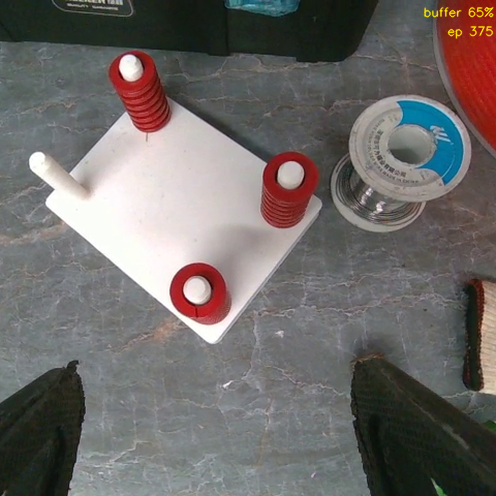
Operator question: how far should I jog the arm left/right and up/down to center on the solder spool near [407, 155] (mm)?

right 111 / up 17

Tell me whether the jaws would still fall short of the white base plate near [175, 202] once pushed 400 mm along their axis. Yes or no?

no

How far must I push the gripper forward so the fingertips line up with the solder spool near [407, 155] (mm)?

154

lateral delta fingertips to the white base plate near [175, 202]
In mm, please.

left 24

